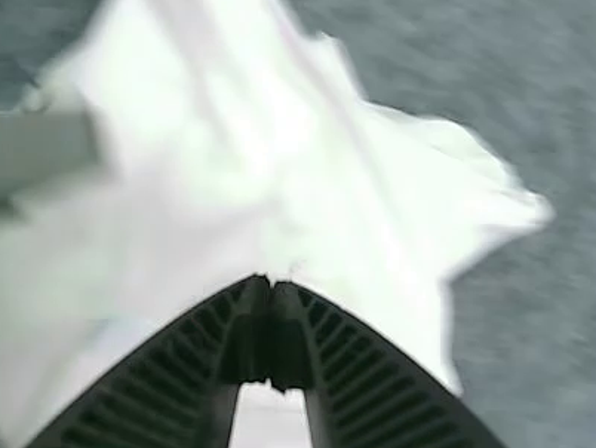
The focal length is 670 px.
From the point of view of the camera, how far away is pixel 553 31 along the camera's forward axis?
0.22m

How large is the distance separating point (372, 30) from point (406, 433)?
170 mm

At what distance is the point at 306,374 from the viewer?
4.30 inches

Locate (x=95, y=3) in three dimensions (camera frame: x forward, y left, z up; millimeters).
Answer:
(240, 71, 78)

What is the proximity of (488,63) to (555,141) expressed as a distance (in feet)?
0.12

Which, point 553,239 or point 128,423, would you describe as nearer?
point 128,423

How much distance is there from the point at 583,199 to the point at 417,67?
0.237 ft

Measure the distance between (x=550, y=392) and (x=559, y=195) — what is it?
0.07 meters

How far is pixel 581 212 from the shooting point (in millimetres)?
218

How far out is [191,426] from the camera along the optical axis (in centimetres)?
9.3

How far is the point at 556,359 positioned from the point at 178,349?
0.16m

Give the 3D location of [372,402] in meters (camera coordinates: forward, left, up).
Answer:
(0.096, -0.011, -0.025)

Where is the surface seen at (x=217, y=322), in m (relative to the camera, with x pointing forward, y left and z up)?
(0.116, 0.013, -0.017)

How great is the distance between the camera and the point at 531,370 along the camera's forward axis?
0.22 metres

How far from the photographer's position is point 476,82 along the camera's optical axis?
0.736 feet

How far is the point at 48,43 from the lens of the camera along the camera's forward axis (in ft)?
0.80

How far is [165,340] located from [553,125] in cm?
16.3

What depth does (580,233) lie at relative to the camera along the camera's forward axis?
21.8cm

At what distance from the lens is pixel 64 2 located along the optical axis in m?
0.24

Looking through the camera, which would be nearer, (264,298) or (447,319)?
(264,298)

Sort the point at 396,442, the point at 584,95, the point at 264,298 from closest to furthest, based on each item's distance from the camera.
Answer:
1. the point at 396,442
2. the point at 264,298
3. the point at 584,95

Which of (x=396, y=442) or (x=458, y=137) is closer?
(x=396, y=442)

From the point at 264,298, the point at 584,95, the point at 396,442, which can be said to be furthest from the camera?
the point at 584,95
